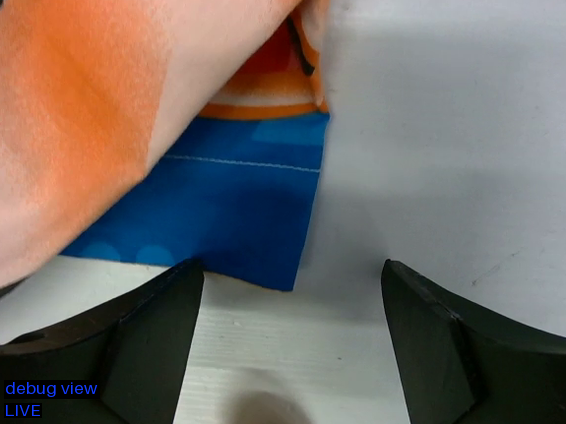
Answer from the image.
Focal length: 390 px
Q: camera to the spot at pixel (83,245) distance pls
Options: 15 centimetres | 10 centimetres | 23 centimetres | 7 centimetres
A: 15 centimetres
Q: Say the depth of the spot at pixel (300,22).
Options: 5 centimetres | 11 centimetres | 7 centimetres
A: 11 centimetres
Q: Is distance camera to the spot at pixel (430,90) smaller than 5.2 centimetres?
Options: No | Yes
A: No
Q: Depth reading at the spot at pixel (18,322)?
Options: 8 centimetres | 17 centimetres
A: 17 centimetres
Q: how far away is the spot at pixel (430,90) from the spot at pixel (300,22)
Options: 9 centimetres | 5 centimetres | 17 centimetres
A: 5 centimetres
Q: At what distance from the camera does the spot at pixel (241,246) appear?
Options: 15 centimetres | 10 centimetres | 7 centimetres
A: 15 centimetres
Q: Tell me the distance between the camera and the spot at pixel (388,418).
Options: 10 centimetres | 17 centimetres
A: 17 centimetres
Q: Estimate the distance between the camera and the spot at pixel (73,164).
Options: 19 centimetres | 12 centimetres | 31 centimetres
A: 12 centimetres
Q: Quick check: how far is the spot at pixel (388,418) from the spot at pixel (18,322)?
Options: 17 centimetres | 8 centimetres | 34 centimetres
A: 17 centimetres
